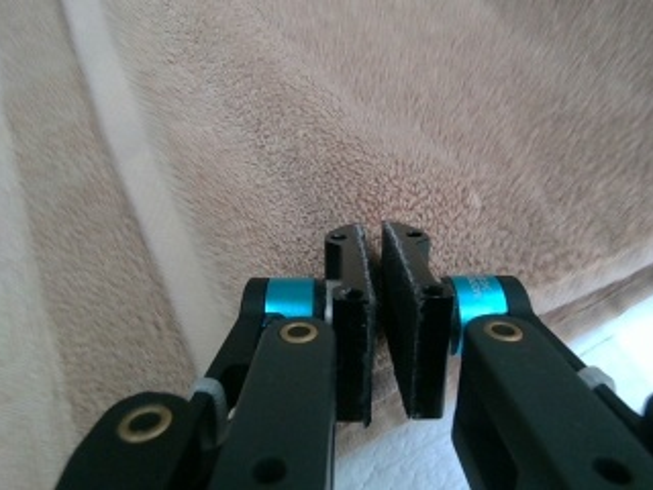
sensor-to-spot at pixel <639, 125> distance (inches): 6.6
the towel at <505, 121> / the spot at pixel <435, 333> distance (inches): 4.8
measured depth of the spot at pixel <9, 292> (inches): 5.7
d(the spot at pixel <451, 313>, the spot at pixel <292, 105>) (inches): 5.0
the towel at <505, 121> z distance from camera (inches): 6.7
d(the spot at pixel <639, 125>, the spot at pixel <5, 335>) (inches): 9.2
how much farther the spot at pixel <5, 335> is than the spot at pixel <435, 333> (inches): 2.3
